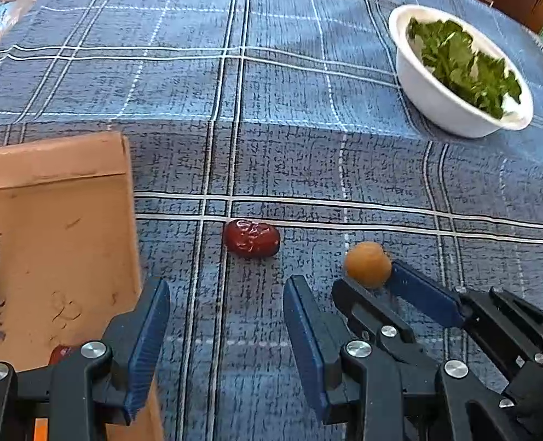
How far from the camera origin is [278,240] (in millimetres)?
181

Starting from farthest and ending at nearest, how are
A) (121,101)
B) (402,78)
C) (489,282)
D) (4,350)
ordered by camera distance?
1. (402,78)
2. (121,101)
3. (489,282)
4. (4,350)

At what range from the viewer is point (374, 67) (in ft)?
0.902

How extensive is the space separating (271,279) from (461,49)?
0.232 metres

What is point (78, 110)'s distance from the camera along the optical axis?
21.2cm

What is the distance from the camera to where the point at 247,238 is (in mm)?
177

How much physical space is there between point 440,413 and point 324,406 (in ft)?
0.097

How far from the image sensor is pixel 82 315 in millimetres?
156

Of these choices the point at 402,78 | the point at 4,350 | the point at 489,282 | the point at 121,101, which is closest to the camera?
the point at 4,350

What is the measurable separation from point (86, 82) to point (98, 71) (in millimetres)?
14

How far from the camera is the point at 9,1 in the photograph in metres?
0.466

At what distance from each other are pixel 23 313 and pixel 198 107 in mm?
179

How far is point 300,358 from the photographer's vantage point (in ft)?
0.307

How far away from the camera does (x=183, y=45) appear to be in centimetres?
25.5

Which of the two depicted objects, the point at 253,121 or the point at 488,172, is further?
the point at 488,172

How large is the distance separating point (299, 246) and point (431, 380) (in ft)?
0.415

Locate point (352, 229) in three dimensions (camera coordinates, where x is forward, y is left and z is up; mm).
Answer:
(204, -50, -6)

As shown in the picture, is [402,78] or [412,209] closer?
[412,209]

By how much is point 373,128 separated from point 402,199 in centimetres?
5.4

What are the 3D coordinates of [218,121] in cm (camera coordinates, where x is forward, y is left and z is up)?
(20.5, 3.3, 6.2)

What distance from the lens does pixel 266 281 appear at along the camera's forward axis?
0.604ft

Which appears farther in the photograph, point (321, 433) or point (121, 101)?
point (121, 101)

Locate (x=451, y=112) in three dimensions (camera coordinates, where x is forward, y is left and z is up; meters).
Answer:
(0.218, -0.138, 0.077)
